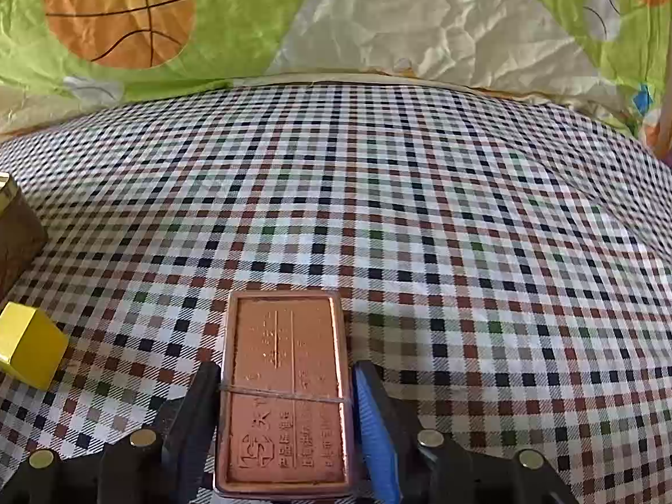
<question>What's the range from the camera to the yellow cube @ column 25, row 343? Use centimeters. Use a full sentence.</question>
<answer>The distance from the camera to the yellow cube @ column 25, row 343 is 11.8 cm.</answer>
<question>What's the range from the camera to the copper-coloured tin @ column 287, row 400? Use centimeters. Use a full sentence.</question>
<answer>The distance from the camera to the copper-coloured tin @ column 287, row 400 is 10.6 cm.</answer>
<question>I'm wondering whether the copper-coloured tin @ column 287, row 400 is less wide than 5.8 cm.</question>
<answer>yes</answer>
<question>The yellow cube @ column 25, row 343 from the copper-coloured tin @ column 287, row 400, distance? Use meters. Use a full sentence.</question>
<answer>Taking depth into account, the yellow cube @ column 25, row 343 and the copper-coloured tin @ column 287, row 400 are 0.111 m apart.</answer>
